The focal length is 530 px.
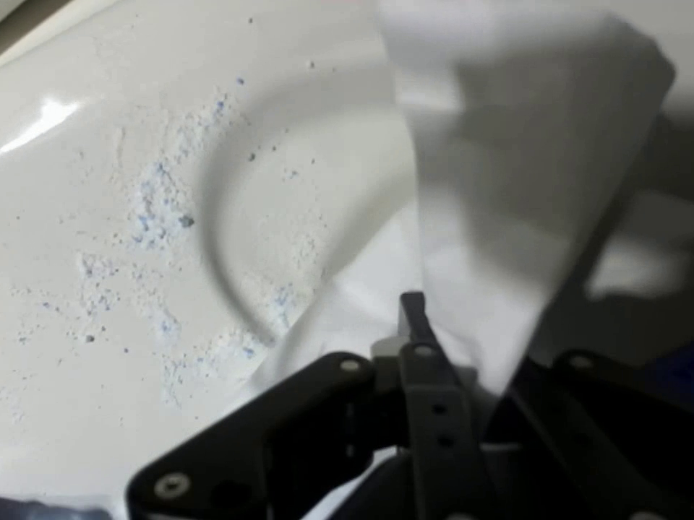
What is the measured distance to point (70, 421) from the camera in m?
0.210

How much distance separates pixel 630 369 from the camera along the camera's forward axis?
0.119m

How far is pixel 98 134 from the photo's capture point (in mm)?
174

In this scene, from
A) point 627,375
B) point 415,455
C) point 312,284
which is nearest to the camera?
point 415,455

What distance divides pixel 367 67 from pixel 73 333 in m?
0.144

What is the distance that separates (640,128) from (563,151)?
0.031 metres

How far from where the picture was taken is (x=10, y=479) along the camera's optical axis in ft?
0.708

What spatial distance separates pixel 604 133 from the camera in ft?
0.487

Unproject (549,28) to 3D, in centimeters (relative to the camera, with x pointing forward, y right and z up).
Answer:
(13.9, 5.2, 6.0)

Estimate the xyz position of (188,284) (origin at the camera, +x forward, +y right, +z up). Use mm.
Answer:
(194, -59, -9)

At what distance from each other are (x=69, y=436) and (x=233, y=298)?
0.091m

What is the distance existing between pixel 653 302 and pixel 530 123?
120mm

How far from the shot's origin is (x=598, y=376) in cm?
11.5

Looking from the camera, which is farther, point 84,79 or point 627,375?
point 84,79

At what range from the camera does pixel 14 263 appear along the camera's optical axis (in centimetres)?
18.6

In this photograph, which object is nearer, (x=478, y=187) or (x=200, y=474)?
(x=200, y=474)

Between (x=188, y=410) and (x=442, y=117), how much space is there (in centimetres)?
15.0

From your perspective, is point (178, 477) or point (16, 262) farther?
point (16, 262)

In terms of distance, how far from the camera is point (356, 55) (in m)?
0.174

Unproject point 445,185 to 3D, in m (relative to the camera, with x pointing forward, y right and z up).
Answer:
(0.143, 0.026, 0.020)

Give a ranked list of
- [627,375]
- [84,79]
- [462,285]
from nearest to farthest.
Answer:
1. [627,375]
2. [462,285]
3. [84,79]

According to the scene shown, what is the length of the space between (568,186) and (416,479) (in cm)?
9.8

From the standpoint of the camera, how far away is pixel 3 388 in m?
0.202
